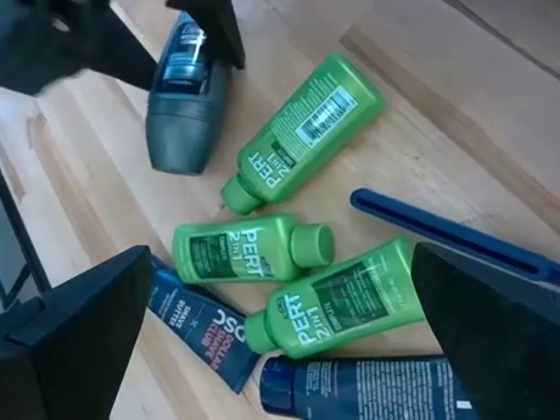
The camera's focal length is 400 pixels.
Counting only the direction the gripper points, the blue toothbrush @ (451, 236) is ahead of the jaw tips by six centimetres.
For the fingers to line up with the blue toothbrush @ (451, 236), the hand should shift eight centimetres right.
